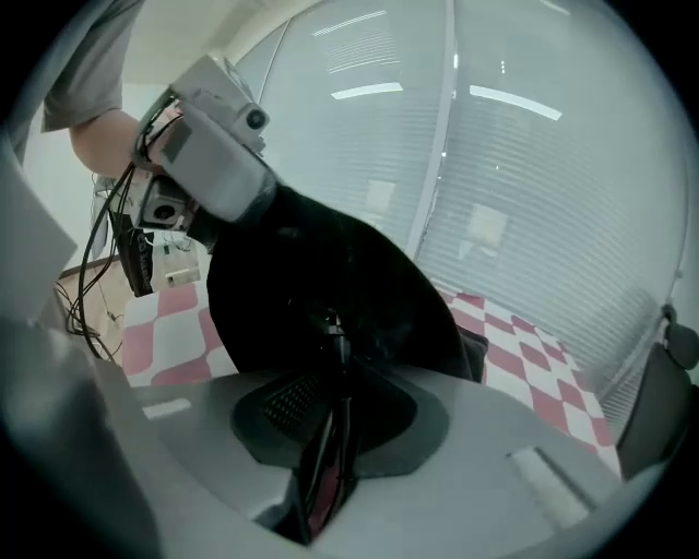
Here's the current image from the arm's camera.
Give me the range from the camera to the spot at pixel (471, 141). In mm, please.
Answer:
313 millimeters
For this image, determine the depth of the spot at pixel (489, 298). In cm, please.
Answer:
39.7 centimeters
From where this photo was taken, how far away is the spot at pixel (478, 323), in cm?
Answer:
29.4 centimeters
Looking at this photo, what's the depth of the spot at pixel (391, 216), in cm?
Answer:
49.2 centimeters
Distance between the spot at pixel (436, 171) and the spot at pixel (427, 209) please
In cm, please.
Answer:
10.9 centimeters
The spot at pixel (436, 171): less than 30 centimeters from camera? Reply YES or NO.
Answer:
NO
